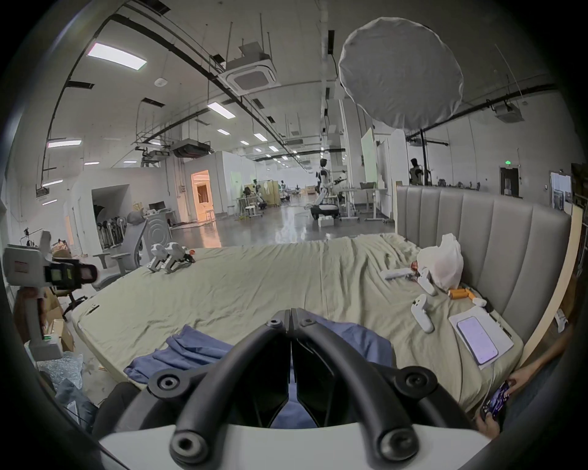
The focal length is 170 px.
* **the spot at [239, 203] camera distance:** 6984 millimeters
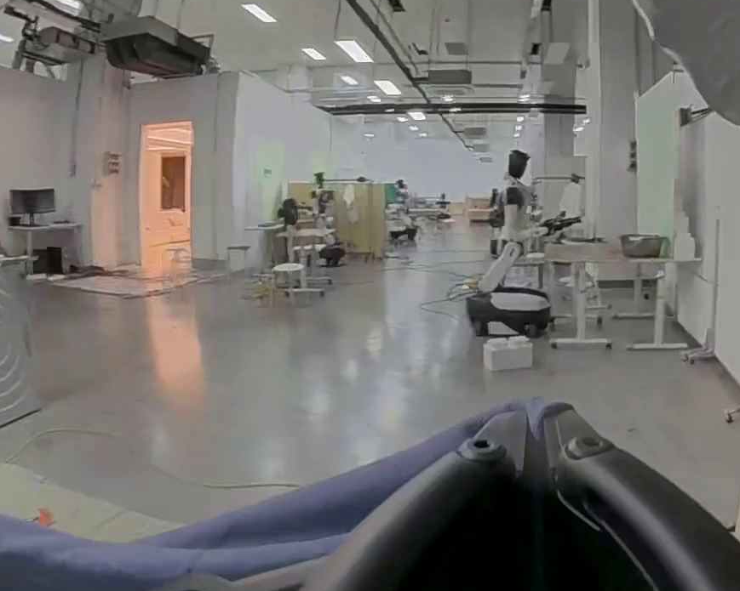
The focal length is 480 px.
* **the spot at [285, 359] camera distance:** 3823 millimeters
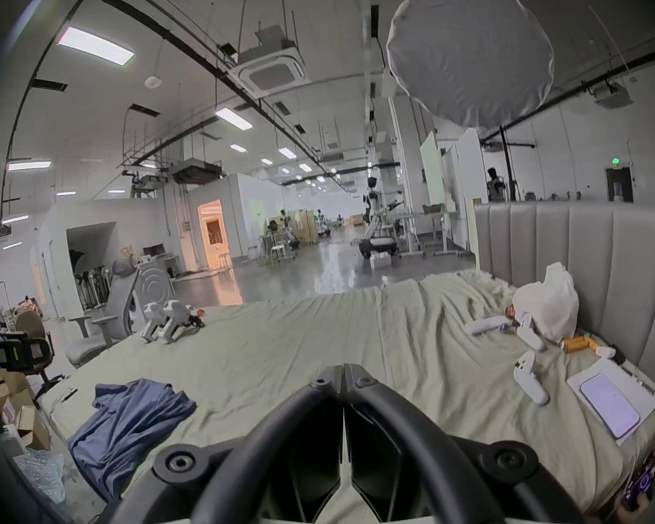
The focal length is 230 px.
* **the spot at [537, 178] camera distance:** 5902 millimeters
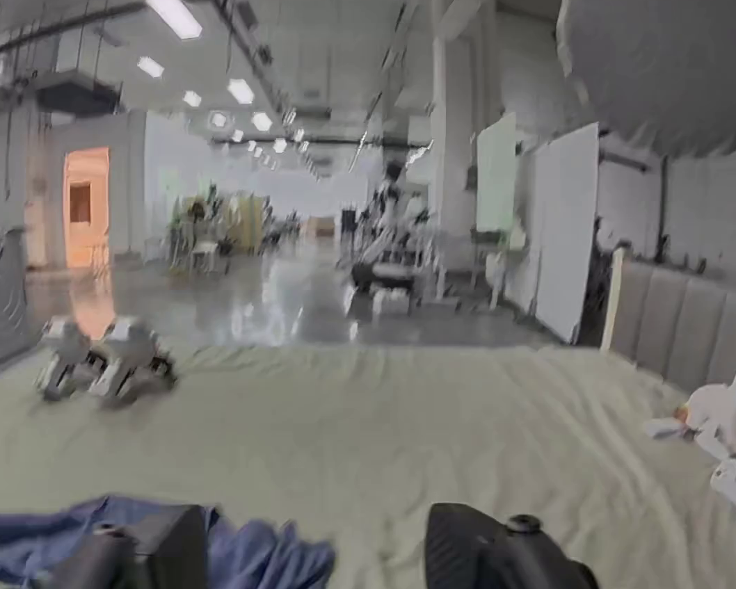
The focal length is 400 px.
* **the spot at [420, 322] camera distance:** 3546 millimeters
